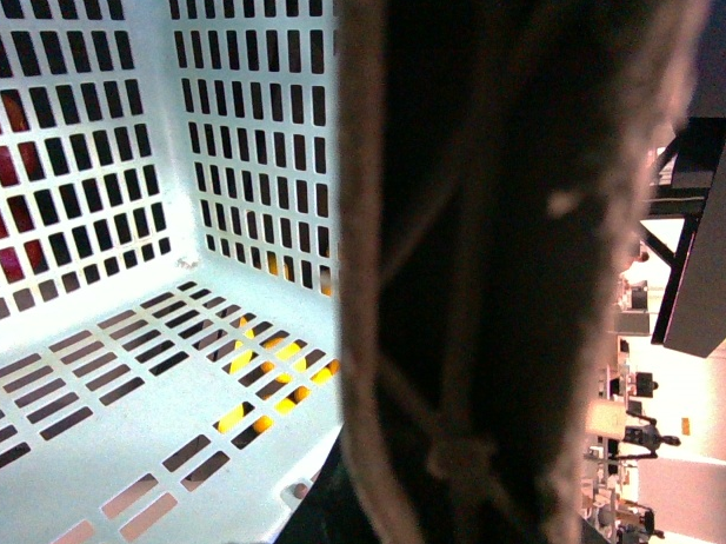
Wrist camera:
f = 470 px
From the lens, point (x=172, y=364) is about 27 centimeters away.
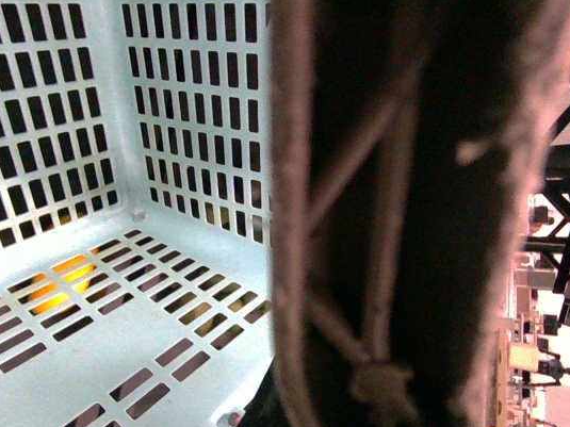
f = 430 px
From the lens, point (x=150, y=96) is about 30 centimeters away.
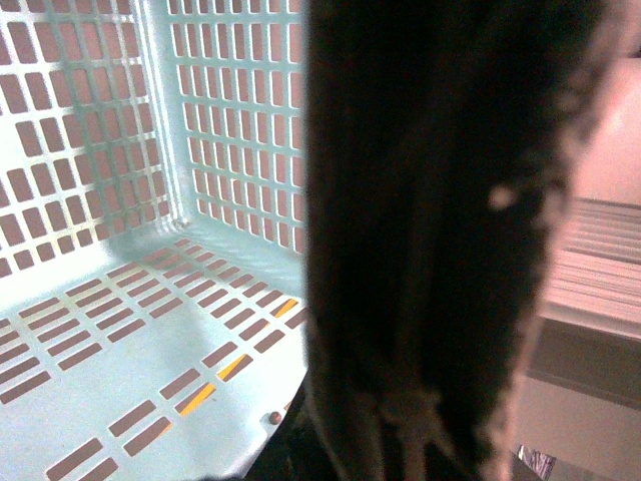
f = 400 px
From the lens, the slotted basket floor at pixel (x=101, y=351) is about 24 centimeters away.
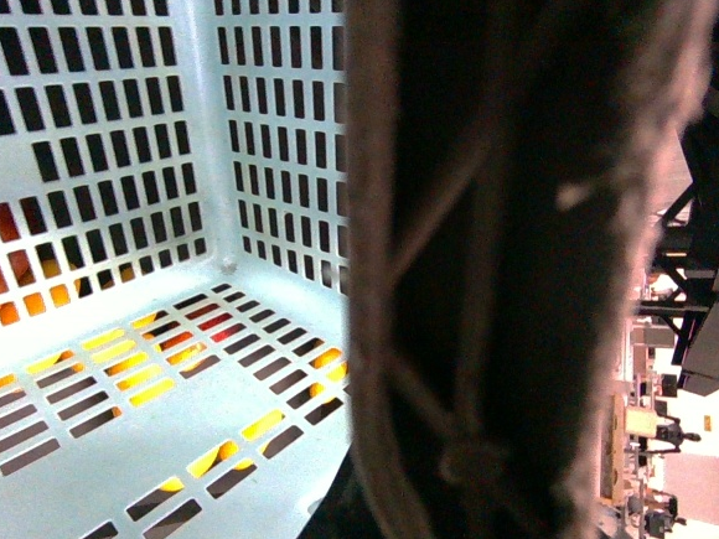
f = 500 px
From the lens, the basket at pixel (x=97, y=124) is about 27 centimeters away.
